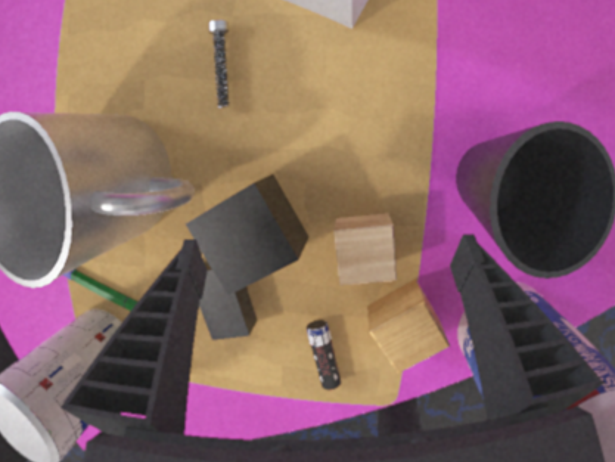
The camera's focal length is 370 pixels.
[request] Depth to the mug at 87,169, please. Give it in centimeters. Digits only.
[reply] 14.8
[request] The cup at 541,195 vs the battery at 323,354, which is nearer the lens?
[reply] cup
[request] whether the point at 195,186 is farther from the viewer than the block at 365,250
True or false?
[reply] True.
